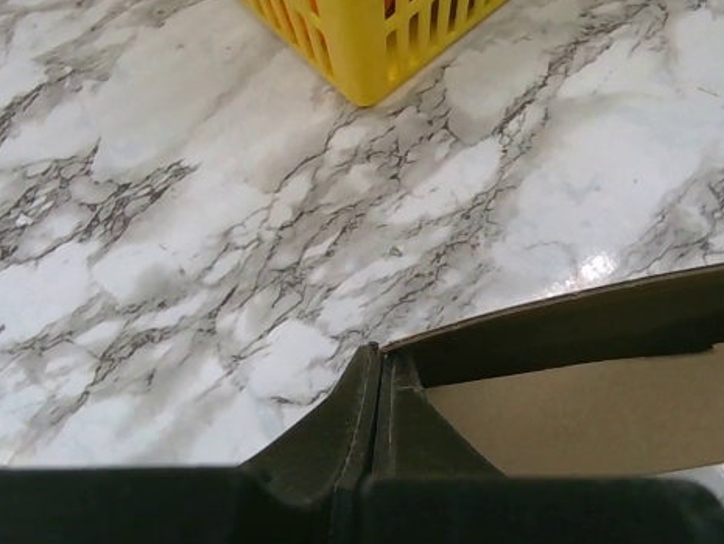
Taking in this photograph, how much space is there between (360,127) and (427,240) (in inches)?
3.02

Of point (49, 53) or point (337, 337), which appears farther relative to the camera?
point (49, 53)

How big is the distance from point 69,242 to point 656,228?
303 mm

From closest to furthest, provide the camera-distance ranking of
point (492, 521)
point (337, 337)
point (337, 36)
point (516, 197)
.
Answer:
point (492, 521), point (337, 36), point (337, 337), point (516, 197)

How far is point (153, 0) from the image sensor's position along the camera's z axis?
1.242 ft

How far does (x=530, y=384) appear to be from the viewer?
0.16m

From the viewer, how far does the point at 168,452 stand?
0.928 feet

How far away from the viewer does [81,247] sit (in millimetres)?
323

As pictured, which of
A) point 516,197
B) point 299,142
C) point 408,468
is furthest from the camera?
point 299,142

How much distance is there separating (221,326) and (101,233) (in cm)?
8.4

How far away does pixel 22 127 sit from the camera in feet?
1.15

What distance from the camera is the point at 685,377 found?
0.16 m

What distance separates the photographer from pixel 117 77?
360mm

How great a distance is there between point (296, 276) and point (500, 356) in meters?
0.17

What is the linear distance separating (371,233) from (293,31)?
11.5 cm

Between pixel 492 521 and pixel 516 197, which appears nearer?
pixel 492 521

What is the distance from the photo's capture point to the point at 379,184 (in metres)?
0.32

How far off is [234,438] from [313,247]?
10.0 centimetres

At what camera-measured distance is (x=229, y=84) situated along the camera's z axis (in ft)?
1.16

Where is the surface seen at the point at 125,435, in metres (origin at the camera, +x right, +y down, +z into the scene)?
(-0.108, 0.075, 0.287)

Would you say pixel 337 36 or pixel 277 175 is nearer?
pixel 337 36

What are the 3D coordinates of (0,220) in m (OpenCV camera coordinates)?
(-0.187, -0.027, 0.332)

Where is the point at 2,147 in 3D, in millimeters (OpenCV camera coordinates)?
(-195, -68, 348)
